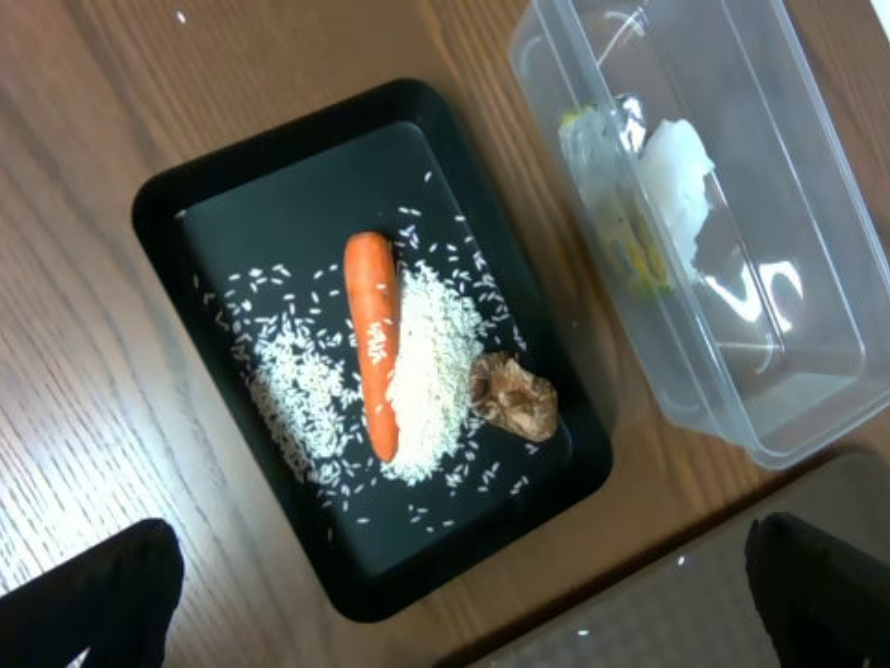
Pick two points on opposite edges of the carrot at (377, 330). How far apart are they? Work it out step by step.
Real span ≈ 13.1 cm
Opposite edges: (363, 232), (396, 449)
Span in the image = √((396 − 363)² + (449 − 232)²) = 219 px
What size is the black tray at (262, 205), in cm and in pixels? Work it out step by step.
Real span ≈ 28.5 cm
Opposite edges: (271, 130), (493, 552)
Span in the image = √((493 − 271)² + (552 − 130)²) = 477 px
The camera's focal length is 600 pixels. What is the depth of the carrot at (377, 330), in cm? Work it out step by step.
Distance from the camera = focal length × real span ÷ span in the image = 600 × 13.1 ÷ 219 = 35.9 cm
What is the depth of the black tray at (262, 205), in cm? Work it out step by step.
Distance from the camera = focal length × real span ÷ span in the image = 600 × 28.5 ÷ 477 = 35.8 cm
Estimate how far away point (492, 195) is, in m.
0.370
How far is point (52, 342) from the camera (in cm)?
33.6
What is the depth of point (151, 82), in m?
0.353
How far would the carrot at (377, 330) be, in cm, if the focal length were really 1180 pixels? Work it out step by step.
Distance from the camera = focal length × real span ÷ span in the image = 1180 × 13.1 ÷ 219 = 70.6 cm
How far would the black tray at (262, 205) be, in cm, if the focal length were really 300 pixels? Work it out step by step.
Distance from the camera = focal length × real span ÷ span in the image = 300 × 28.5 ÷ 477 = 17.9 cm
